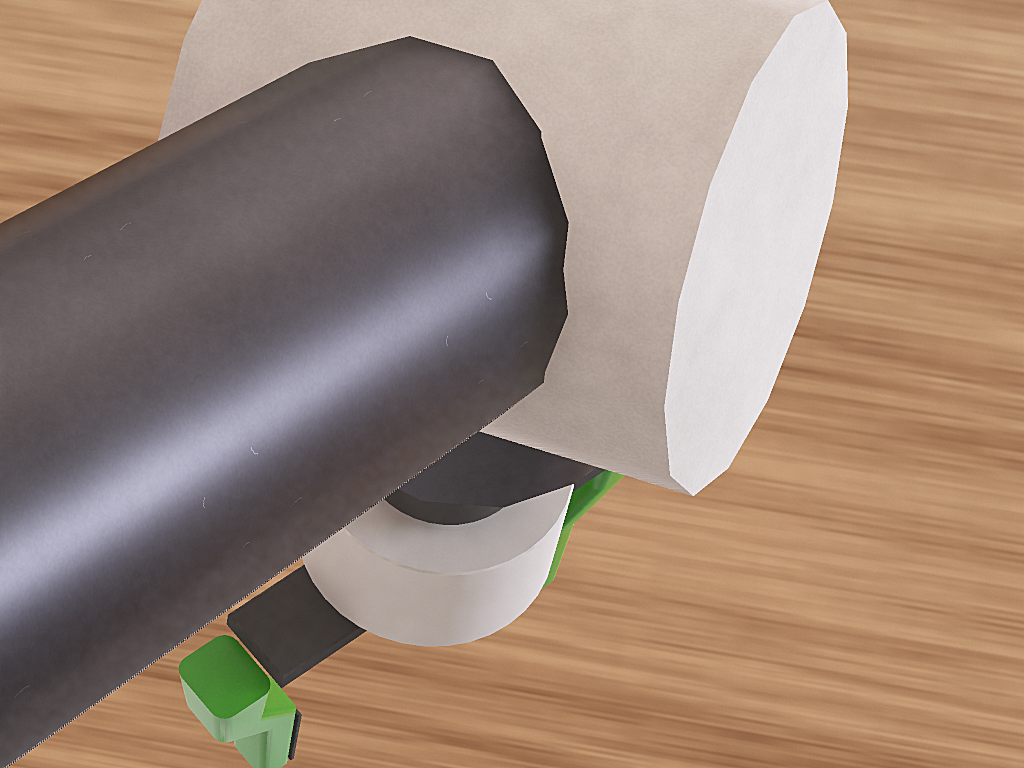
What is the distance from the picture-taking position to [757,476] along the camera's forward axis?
147.5 centimetres

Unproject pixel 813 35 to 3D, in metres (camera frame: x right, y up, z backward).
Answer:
(0.062, 0.072, -0.796)

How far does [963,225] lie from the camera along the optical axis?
1.375 m

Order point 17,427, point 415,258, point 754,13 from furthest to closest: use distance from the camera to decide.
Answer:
point 754,13 → point 415,258 → point 17,427

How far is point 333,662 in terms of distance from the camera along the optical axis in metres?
1.596

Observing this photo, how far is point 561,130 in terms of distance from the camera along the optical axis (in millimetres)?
764

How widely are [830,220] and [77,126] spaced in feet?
0.929

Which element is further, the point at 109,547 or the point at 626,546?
the point at 626,546

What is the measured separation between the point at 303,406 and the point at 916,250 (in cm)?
72.8

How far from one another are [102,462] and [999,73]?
2.425ft

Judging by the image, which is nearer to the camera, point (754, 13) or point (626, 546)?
point (754, 13)

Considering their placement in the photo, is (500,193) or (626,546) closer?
(500,193)

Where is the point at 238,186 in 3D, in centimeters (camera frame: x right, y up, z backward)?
(-5.0, 3.6, -70.4)

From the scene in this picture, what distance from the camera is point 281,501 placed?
68.1cm

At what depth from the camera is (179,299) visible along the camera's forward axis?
0.670 metres

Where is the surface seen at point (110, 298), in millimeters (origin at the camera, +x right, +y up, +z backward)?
(-69, 15, -661)

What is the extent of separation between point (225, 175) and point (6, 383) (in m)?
0.089

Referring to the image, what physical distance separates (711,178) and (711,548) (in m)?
0.760

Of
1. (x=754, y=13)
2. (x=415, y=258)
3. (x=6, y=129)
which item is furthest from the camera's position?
(x=6, y=129)

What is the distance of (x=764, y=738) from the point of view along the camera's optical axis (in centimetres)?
156.7

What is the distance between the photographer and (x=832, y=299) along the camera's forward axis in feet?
4.627

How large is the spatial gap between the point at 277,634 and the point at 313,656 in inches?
0.41

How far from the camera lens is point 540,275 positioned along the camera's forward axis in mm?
755
